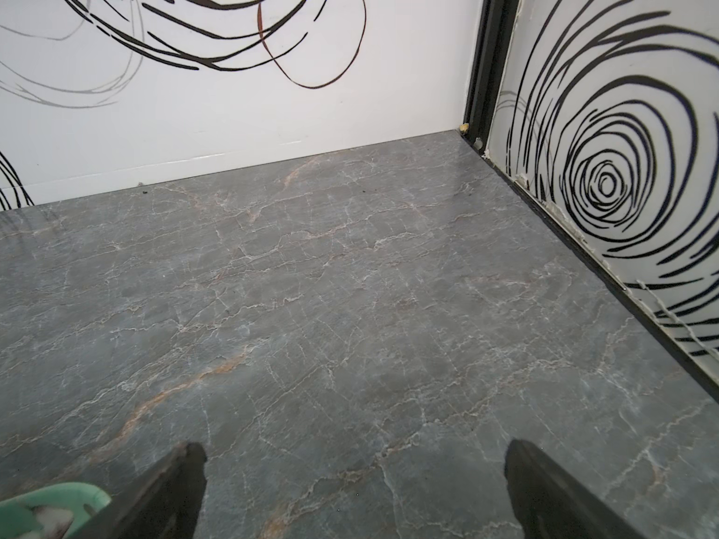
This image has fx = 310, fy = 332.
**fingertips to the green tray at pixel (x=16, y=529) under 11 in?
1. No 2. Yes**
2

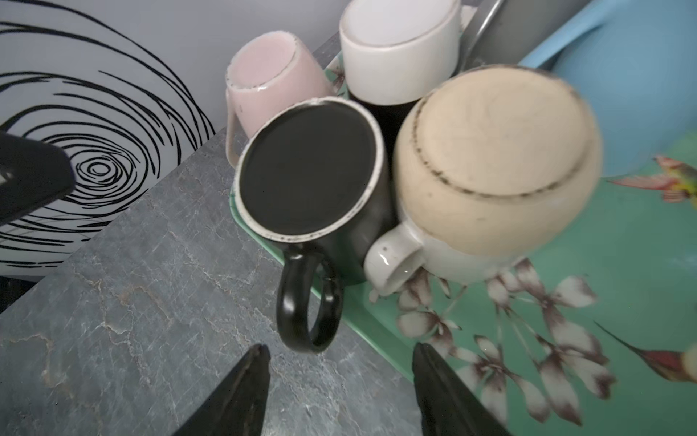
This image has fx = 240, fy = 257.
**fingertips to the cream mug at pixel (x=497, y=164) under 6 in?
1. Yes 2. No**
1

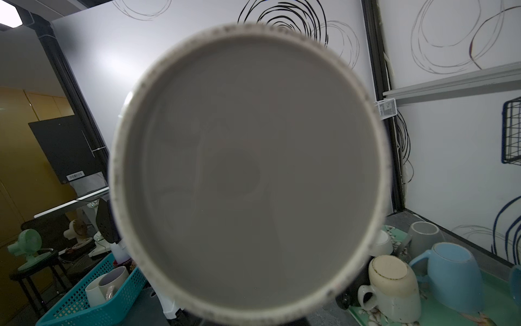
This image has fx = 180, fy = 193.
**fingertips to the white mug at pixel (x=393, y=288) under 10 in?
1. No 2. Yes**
1

